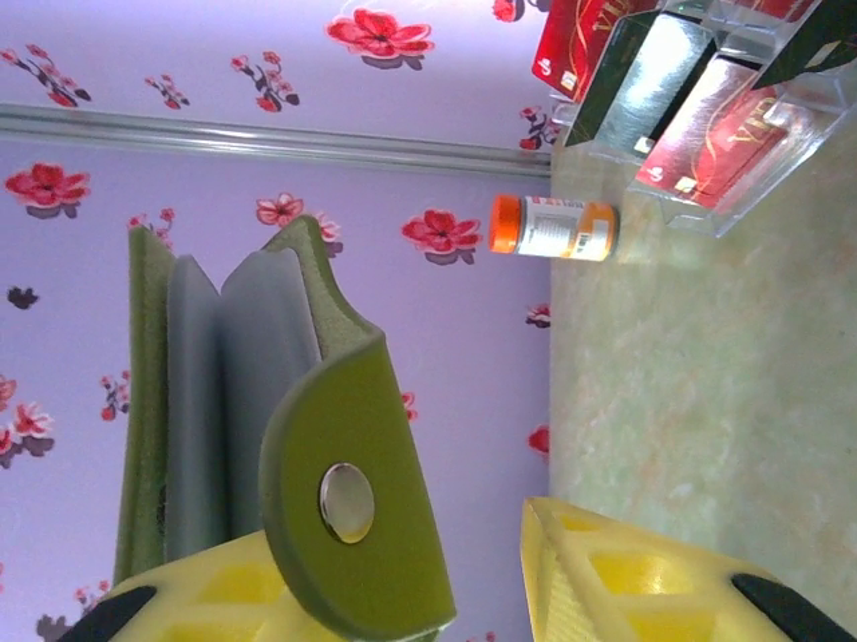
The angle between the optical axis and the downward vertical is 88 degrees.
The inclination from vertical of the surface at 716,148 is 22 degrees.
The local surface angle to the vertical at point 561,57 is 38 degrees.
